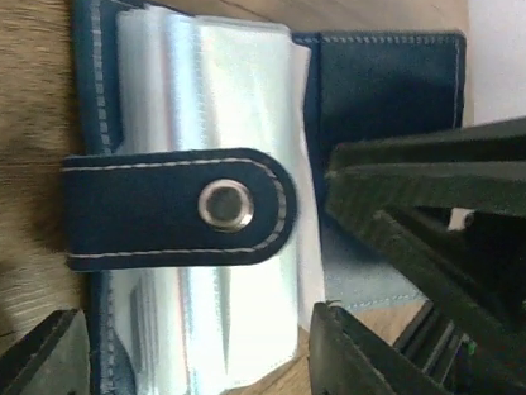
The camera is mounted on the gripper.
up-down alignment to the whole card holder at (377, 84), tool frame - Up by 0.8 in.
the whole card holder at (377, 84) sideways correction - Right by 2.5 in.
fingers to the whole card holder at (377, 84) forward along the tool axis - 3.9 in.
